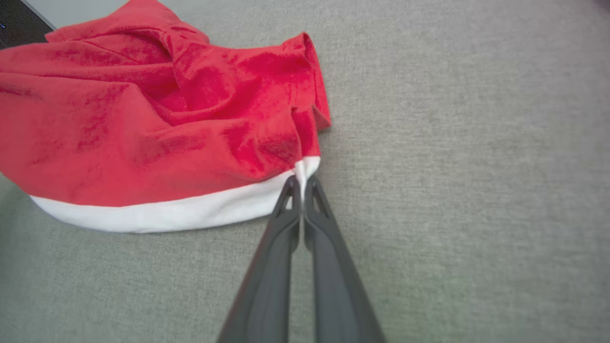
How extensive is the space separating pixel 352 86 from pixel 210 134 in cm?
9.0

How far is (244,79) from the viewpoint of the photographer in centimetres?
15.3

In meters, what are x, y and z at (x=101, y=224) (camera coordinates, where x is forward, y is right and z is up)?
(0.141, -0.126, -0.035)

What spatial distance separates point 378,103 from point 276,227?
9.9cm

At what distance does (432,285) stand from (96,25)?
26.9 centimetres

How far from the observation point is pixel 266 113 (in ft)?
0.487

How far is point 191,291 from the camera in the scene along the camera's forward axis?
0.118 m

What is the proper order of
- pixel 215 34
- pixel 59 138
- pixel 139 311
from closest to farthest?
pixel 139 311 < pixel 59 138 < pixel 215 34

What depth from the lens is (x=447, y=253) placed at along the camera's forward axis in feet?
0.318

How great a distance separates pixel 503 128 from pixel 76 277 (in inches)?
10.22

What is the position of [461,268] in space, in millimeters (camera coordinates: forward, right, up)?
(93, 64, -41)

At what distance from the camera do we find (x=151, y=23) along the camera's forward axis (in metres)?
0.160

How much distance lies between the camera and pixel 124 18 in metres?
0.165

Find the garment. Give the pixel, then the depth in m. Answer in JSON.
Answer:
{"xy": [143, 128], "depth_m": 0.135}

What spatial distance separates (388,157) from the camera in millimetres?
120

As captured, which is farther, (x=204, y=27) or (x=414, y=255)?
(x=204, y=27)

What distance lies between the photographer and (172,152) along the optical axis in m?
0.134

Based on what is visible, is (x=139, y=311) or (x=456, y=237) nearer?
(x=456, y=237)
